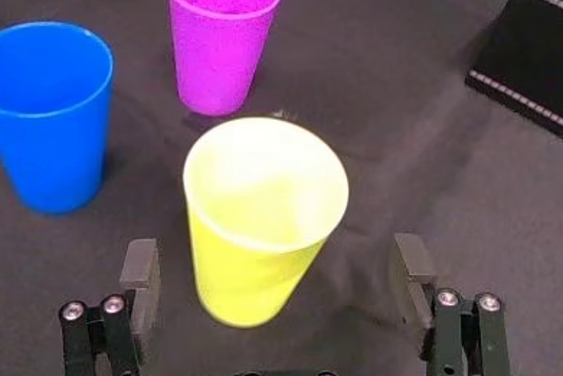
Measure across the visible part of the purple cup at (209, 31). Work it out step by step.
Actual size ~ 5.4 cm
Edge pixels: (170, 18), (262, 49)
Size in pixels = sqrt((262 - 170)**2 + (49 - 18)**2) = 97 px
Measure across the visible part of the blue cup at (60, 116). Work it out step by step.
Actual size ~ 9.0 cm
Edge pixels: (16, 26), (96, 190)
Size in pixels = sqrt((96 - 16)**2 + (190 - 26)**2) = 182 px
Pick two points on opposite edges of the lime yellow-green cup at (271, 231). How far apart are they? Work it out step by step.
Actual size ~ 8.5 cm
Edge pixels: (257, 118), (281, 308)
Size in pixels = sqrt((281 - 257)**2 + (308 - 118)**2) = 192 px
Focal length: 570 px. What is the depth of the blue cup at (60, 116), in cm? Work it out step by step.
Distance = focal length * actual size / size in pixels = 570 * 9.0 / 182 = 28.2 cm
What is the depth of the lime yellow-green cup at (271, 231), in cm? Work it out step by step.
Distance = focal length * actual size / size in pixels = 570 * 8.5 / 192 = 25.2 cm
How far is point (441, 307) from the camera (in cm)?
15.2
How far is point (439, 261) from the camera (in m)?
0.298
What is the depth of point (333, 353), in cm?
25.5
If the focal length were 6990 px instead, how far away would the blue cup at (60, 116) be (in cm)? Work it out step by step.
Distance = focal length * actual size / size in pixels = 6990 * 9.0 / 182 = 345.7 cm
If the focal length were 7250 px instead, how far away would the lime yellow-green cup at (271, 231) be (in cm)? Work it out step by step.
Distance = focal length * actual size / size in pixels = 7250 * 8.5 / 192 = 321.0 cm
